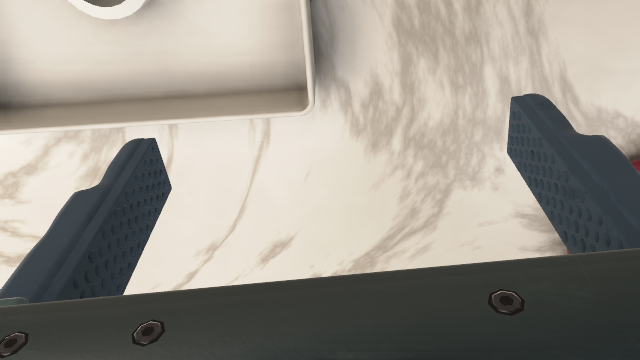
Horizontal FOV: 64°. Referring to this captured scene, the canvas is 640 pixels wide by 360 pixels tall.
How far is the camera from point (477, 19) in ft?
1.118

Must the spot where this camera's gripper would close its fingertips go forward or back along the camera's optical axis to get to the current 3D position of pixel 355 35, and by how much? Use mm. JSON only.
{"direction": "forward", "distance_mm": 184}

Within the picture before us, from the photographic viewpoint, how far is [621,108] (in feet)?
1.228

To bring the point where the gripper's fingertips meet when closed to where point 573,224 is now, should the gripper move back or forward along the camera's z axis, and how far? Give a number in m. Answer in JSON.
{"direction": "back", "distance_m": 0.047}

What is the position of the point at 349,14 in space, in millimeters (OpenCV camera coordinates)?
(20, -111, 340)

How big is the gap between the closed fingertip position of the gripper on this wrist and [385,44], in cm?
20.8

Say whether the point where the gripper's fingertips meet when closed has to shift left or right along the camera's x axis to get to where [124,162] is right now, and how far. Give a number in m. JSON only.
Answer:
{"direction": "left", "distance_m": 0.061}

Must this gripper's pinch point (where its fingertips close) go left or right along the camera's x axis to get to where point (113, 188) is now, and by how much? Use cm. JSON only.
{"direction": "left", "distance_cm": 5.9}

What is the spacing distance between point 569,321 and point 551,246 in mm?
417

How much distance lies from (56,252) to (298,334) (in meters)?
0.072

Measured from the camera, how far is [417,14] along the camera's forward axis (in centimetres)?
33.9

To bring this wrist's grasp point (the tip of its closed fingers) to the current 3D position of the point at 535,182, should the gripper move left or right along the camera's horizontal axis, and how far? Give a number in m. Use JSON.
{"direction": "right", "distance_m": 0.055}

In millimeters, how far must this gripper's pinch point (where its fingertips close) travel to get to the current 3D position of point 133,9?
210

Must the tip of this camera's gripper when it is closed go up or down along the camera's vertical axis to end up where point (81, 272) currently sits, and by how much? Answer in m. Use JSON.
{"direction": "down", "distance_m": 0.032}

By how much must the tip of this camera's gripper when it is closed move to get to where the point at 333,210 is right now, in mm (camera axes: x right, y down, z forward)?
(7, 37, 262)

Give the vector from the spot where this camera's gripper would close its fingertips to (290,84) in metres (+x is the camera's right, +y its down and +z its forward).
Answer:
(-0.025, -0.057, 0.199)

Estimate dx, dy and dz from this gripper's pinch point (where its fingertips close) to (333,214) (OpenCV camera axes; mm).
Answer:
(7, 40, 264)

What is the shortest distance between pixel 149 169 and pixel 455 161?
0.291m

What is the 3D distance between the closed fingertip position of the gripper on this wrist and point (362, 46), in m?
0.206

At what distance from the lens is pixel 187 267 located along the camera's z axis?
460 millimetres
